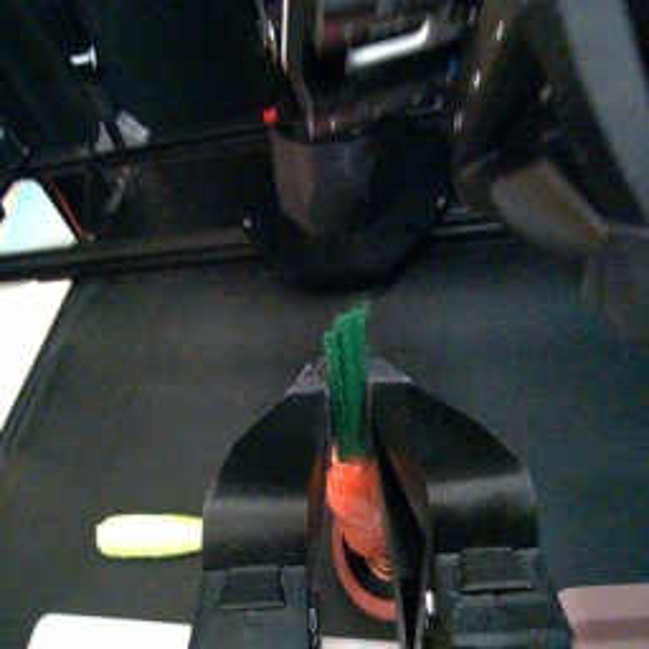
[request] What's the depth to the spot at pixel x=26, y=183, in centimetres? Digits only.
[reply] 59.2
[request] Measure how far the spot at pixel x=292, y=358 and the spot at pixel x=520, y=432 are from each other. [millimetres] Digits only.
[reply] 181
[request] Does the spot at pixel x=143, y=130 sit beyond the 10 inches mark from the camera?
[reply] Yes.
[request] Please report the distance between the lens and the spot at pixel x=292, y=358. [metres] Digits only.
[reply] 0.343
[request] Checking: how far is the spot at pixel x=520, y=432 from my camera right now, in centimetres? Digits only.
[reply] 27.5
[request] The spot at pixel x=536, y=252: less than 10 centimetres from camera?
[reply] No.
